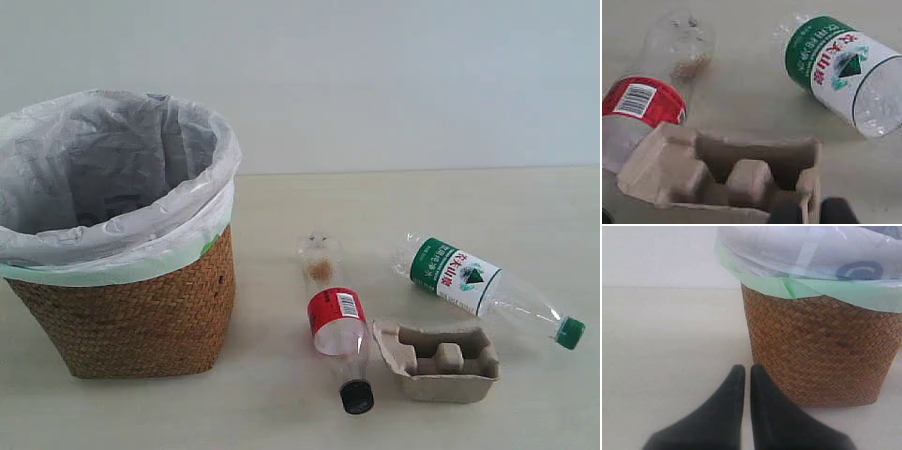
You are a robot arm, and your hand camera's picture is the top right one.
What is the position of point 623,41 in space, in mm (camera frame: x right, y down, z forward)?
(-140, -78, 591)

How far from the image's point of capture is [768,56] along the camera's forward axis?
1.650 ft

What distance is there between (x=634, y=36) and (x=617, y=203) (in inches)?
10.38

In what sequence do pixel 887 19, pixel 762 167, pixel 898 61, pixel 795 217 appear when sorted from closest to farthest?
1. pixel 795 217
2. pixel 762 167
3. pixel 898 61
4. pixel 887 19

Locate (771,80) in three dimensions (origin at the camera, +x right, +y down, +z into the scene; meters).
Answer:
(0.018, -0.029, 0.470)

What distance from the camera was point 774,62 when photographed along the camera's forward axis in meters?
0.492

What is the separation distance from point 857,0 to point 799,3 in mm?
65

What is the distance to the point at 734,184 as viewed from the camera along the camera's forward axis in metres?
0.312

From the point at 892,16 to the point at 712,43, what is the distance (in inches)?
7.28

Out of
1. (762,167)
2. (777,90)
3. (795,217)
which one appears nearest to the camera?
(795,217)

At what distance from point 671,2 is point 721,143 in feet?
1.143

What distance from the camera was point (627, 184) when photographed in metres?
0.326

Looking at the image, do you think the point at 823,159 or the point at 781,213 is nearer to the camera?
the point at 781,213

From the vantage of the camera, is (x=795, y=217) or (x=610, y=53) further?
(x=610, y=53)

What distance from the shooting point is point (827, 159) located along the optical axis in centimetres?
37.4

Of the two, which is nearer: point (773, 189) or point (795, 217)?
point (795, 217)

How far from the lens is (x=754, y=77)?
0.479 meters

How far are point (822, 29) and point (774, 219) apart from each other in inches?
12.24

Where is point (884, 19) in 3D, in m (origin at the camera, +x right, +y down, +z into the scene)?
(0.134, -0.094, 0.511)

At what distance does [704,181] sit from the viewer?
33.9 cm

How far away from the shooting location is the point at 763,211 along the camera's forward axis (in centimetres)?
31.6

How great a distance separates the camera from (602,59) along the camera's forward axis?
0.568 metres

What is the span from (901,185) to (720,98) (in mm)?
190
